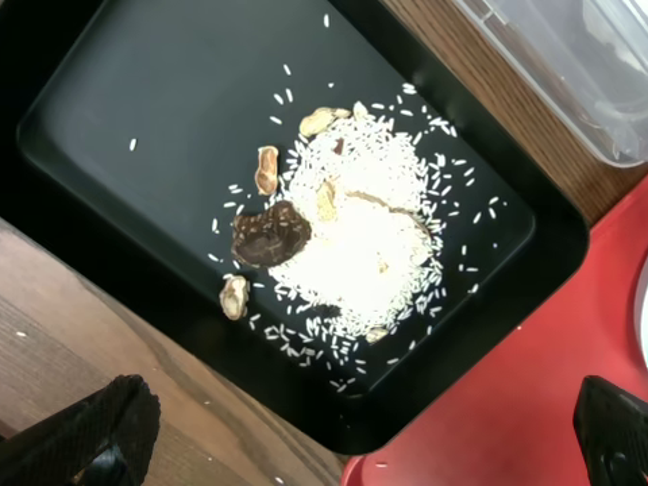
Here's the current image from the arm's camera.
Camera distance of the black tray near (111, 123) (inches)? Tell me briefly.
That's 9.4 inches.
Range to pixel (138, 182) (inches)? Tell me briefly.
It's about 9.7 inches away.
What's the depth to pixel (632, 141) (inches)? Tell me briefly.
I'd say 8.6 inches.
